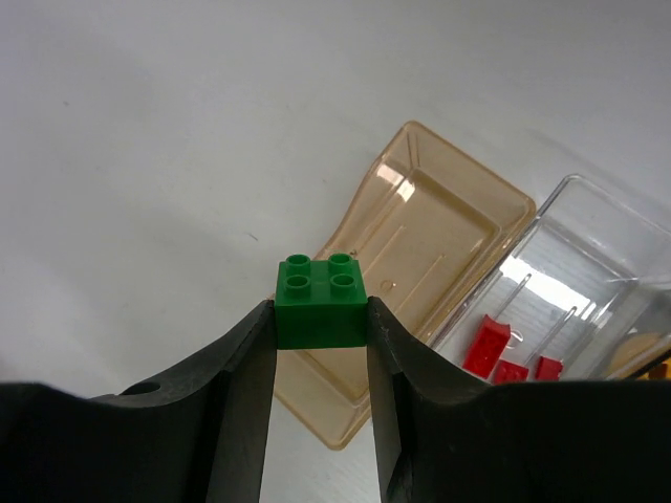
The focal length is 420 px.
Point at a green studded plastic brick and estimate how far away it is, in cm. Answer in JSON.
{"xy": [320, 296], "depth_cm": 14.2}
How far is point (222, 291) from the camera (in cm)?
30.1
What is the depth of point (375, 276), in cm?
27.8
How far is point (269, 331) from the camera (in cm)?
12.4
